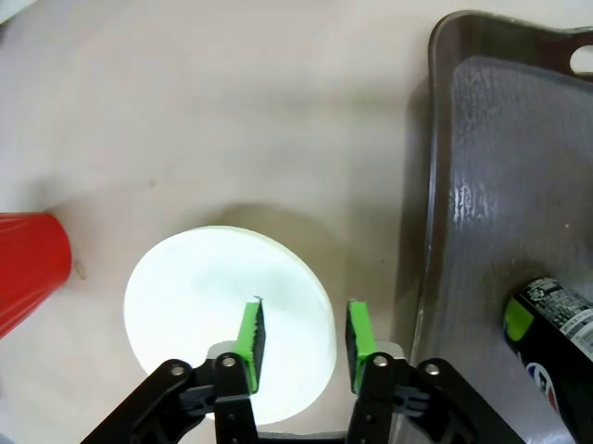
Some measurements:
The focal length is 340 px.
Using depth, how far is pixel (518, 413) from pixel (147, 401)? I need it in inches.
approximately 10.3 in

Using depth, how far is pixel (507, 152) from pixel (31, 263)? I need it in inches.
approximately 11.8 in

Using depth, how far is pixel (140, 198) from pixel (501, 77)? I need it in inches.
approximately 9.1 in

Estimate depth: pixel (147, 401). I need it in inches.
approximately 3.0 in

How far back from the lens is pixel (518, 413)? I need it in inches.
approximately 7.7 in

